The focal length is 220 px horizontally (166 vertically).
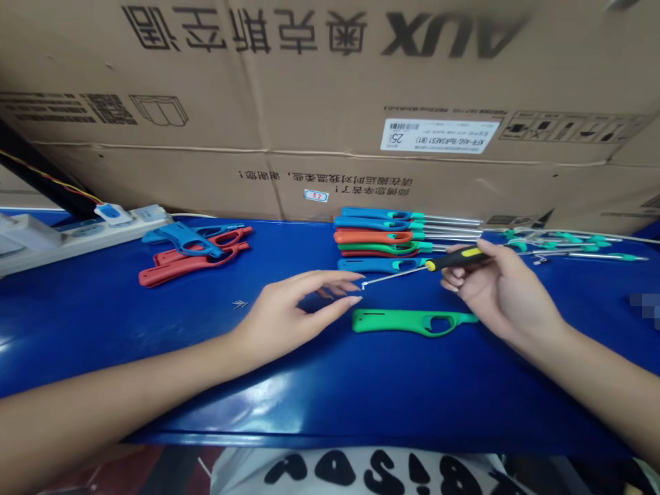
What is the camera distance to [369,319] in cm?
26.4

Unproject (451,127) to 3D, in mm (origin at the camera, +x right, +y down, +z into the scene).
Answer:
(157, -206, 277)

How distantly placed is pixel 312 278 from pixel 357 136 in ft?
0.87

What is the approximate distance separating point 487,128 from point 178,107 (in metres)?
0.40

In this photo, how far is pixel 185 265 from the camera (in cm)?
34.3

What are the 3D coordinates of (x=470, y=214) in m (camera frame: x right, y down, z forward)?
(0.271, -0.084, 0.410)

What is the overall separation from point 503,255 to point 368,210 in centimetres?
24.4

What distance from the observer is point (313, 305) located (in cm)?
27.0

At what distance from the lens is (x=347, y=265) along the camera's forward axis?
1.103 feet

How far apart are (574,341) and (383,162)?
33.8 centimetres

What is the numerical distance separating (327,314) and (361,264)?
0.462ft

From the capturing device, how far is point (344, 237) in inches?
13.12

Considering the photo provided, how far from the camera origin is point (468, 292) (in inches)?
9.79

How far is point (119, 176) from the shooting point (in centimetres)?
41.8

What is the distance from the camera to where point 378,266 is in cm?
33.5

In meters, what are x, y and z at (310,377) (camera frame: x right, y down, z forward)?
(-0.021, 0.191, 0.246)

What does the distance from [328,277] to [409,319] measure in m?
0.14

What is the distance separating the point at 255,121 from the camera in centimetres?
29.8

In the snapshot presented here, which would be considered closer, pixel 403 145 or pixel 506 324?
pixel 506 324
